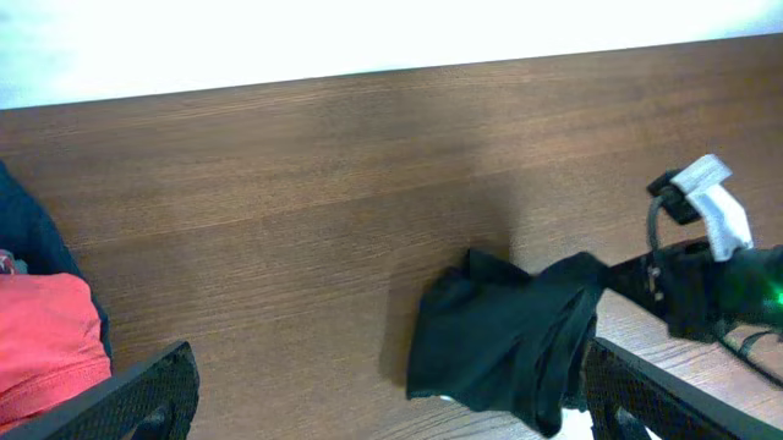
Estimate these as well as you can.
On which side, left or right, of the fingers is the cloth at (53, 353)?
left

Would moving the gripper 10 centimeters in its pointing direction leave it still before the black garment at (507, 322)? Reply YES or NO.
YES

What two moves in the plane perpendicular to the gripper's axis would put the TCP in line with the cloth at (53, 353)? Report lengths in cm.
23.0 centimeters to the left / 12.6 centimeters down

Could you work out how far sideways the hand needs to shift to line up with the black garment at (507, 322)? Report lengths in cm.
11.2 centimeters to the right

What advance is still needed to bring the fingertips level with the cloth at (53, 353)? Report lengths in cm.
12.8 centimeters

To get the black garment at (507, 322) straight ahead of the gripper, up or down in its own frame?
down

